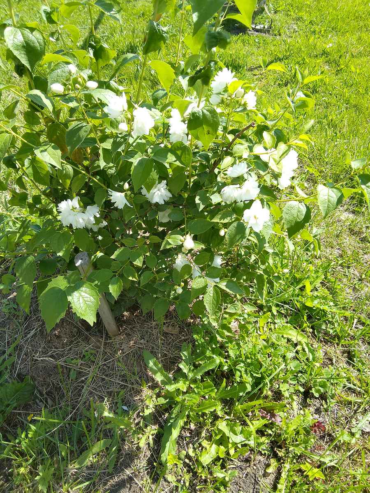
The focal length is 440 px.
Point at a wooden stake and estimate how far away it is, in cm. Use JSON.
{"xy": [103, 301], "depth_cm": 102.2}
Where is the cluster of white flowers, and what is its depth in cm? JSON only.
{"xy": [197, 268], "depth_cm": 88.7}
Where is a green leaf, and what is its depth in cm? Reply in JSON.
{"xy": [25, 44], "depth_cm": 68.4}
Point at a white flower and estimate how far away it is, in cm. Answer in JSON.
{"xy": [288, 168], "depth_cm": 76.9}
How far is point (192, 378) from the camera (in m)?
1.01
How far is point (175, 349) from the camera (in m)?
1.15
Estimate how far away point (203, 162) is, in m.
0.89
